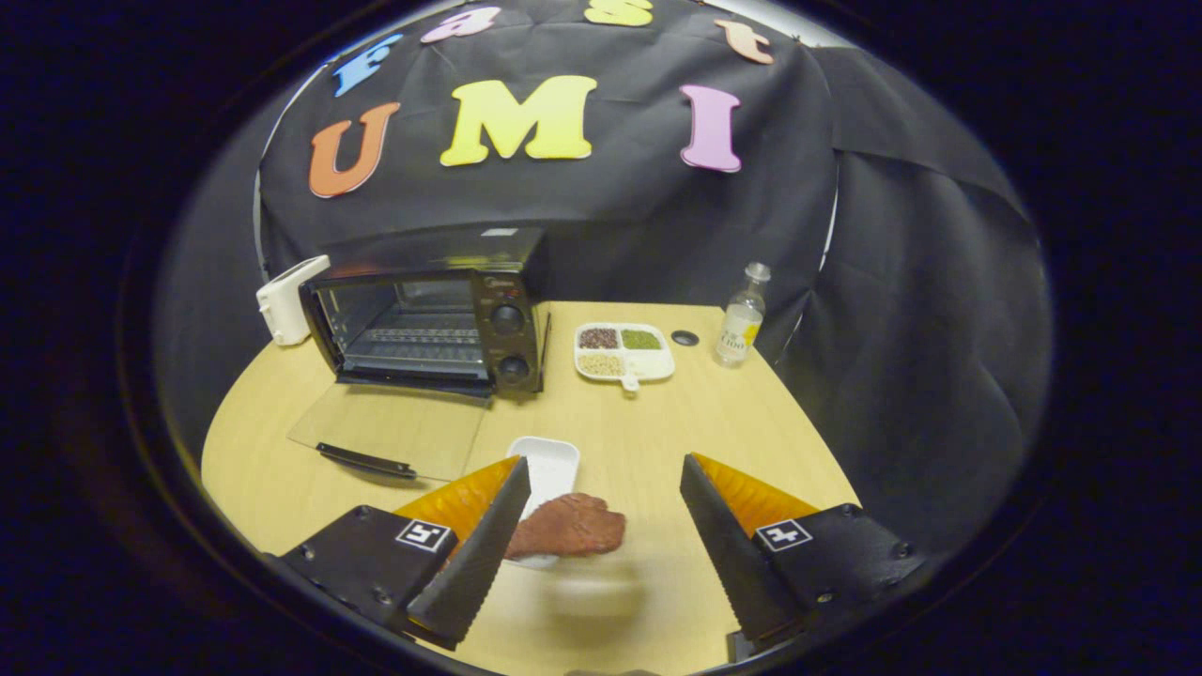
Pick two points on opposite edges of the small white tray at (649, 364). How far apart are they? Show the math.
Actual size ≈ 15.4 cm
Edges: (575, 355), (672, 359)
Size in pixels = √((672 − 575)² + (359 − 355)²) = 97 px
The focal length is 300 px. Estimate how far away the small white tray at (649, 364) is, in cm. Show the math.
Depth = focal length × actual size ÷ size in pixels = 300 × 15.4 ÷ 97 = 47.6 cm
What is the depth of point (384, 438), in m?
0.285
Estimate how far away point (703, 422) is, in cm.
37.7
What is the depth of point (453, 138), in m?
0.471
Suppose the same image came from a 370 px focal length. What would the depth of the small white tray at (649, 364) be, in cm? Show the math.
Depth = focal length × actual size ÷ size in pixels = 370 × 15.4 ÷ 97 = 58.7 cm
